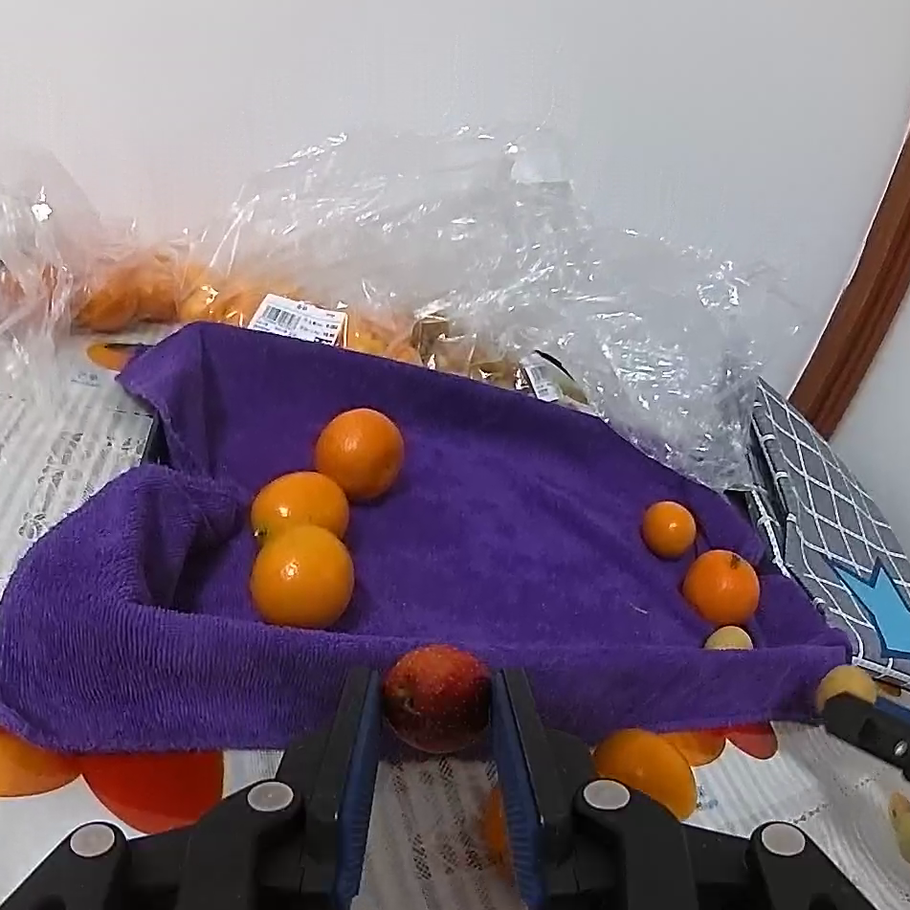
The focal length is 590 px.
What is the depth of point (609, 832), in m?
0.07
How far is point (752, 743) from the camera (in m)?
0.23
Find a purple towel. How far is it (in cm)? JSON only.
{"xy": [521, 541], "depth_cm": 28.5}
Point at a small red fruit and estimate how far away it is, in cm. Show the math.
Pixel: (437, 694)
Edges: (436, 645), (436, 755)
Apparent size = 755 - 645 = 110 px
Real size ≈ 2.3 cm
Depth = focal length * real size / apparent size = 590 * 2.3 / 110 = 12.3 cm
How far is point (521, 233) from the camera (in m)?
0.41
